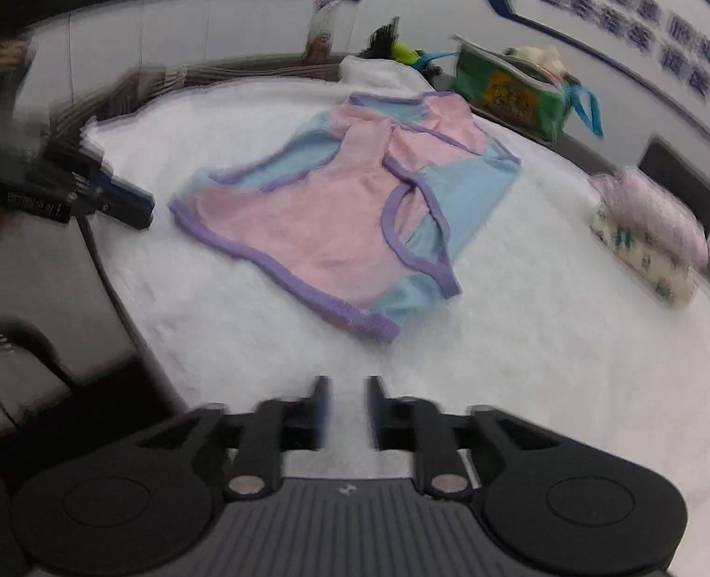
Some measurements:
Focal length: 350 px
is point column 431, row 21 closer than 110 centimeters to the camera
No
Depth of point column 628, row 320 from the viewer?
About 29.4 centimeters
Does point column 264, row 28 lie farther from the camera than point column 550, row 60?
Yes
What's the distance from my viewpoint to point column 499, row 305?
About 26.4 centimeters
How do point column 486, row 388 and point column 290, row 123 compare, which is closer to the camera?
Point column 486, row 388
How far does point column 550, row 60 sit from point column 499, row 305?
About 186.1 centimeters
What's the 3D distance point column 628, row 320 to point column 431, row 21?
About 293.2 centimeters
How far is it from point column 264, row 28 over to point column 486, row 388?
About 241.2 centimeters
